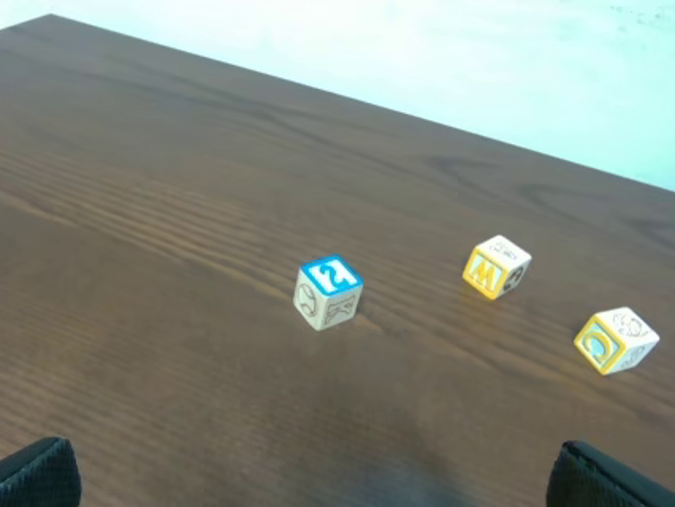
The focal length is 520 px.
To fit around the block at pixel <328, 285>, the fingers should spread 1.7 inches.
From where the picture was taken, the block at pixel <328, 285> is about 11.9 inches away.
